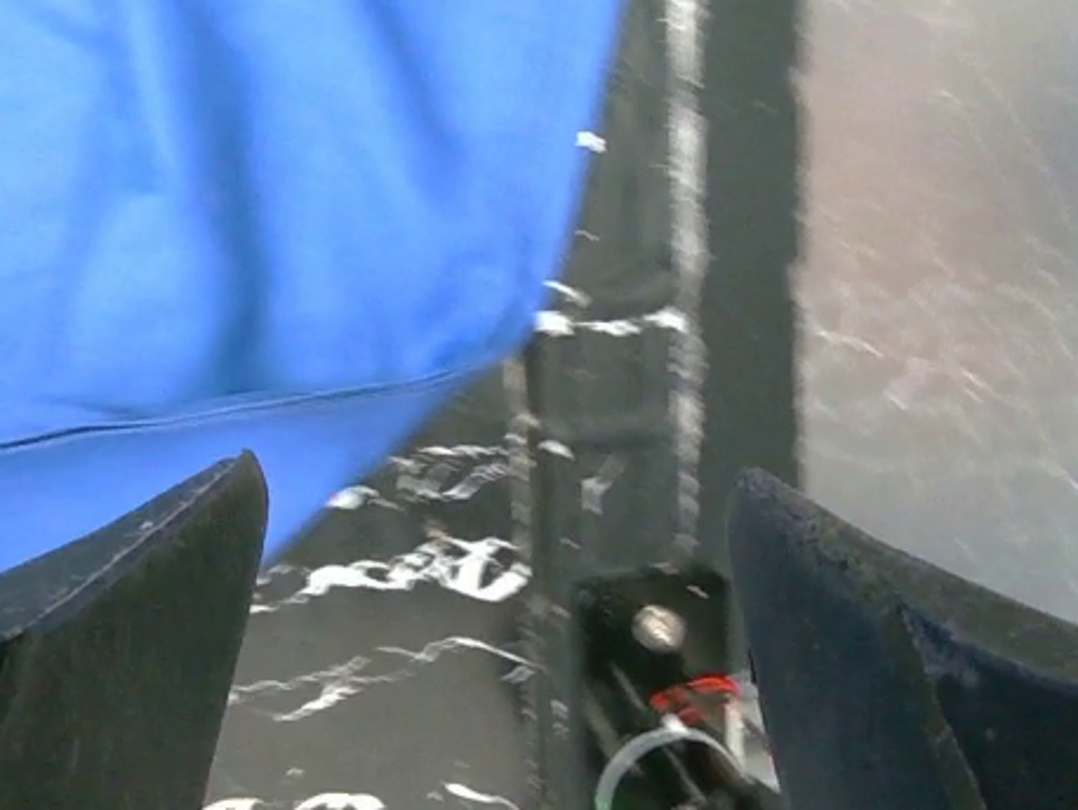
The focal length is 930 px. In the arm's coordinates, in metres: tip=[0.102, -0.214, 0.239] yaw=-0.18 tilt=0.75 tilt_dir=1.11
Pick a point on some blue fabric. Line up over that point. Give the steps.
Blue fabric: at (180, 107)
Spot straight below the gripper: (363, 326)
Gap right in the image ~ -0.064 m
Gap up in the image ~ 0.082 m
Image right, in the arm's axes = (cos(yaw), sin(yaw)) = (cos(-0.18), sin(-0.18)) = (0.984, -0.179)
Image up, in the arm's axes = (-sin(yaw), cos(yaw)) = (0.179, 0.984)
Move = gap right * image right + gap up * image up = -0.064 * (0.984, -0.179) + 0.082 * (0.179, 0.984) = (-0.048, 0.092) m
Target = tip + move = (0.102, -0.214) + (-0.048, 0.092) = (0.054, -0.122) m
Length of the move = sqrt((-0.048)**2 + 0.092**2) = 0.104 m
Lined up already (within 0.02 m)? 0.104 >= 0.02, so no
